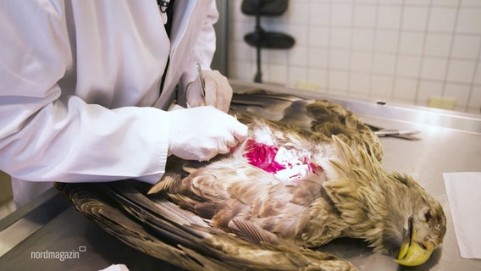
Of the eagle carcass at (309, 180) and the surface at (147, 77), which is a longer way from the camera?
Options: the eagle carcass at (309, 180) | the surface at (147, 77)
the surface at (147, 77)
Please verify whether the lens is less than 70 centimeters from the white latex glove at (202, 133).
Options: Yes | No
No
Could you work out the distance between the eagle carcass at (309, 180) and the white latex glove at (202, 133)?
Options: 169.6 centimeters | 87.2 centimeters | 23.1 centimeters | 44.9 centimeters
23.1 centimeters
Please determine how far apart the surface at (288, 208) and the surface at (129, 30) are.
Options: 47.6 centimeters | 91.7 centimeters
47.6 centimeters
the depth at the surface at (129, 30)?
Options: 236.4 centimeters | 504.8 centimeters | 110.7 centimeters
110.7 centimeters
What's the straight distance from the surface at (147, 77) over to the surface at (80, 45)?
Options: 27.9 centimeters | 18.0 centimeters
18.0 centimeters
